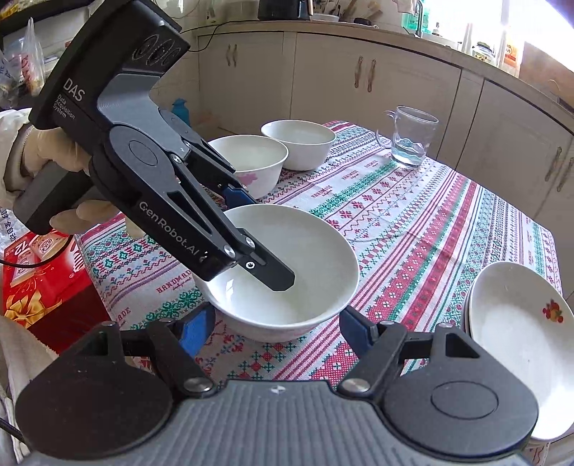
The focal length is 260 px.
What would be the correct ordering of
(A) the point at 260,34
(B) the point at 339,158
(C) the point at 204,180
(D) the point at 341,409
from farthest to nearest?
(A) the point at 260,34 → (B) the point at 339,158 → (C) the point at 204,180 → (D) the point at 341,409

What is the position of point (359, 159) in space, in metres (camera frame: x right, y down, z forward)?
(0.140, -0.151, 0.429)

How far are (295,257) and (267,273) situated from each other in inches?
1.36

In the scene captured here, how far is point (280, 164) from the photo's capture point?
0.285 m

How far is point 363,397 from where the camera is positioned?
0.172ft

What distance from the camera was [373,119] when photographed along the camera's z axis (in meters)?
0.962

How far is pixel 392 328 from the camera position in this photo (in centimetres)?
8.8

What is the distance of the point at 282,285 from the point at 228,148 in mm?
252

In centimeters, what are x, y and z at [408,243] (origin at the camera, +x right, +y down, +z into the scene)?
(14.9, -0.4, 28.0)

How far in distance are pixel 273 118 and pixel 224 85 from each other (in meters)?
0.462

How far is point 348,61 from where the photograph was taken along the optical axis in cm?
88.0

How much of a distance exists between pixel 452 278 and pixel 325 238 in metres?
0.174

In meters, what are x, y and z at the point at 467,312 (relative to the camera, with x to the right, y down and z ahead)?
(0.145, 0.050, 0.164)

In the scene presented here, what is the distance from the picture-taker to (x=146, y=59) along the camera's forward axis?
0.359 feet

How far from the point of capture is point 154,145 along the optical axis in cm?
12.5

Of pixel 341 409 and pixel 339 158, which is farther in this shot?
pixel 339 158

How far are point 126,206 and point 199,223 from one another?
0.112 feet

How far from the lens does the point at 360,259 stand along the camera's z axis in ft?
0.846

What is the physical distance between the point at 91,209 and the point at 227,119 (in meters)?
1.686

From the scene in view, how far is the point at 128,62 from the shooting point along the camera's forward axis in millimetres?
95

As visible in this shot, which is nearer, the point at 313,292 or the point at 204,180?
the point at 313,292

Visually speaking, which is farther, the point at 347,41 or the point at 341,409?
the point at 347,41

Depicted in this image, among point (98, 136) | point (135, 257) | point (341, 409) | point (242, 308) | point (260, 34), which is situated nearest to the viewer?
point (341, 409)
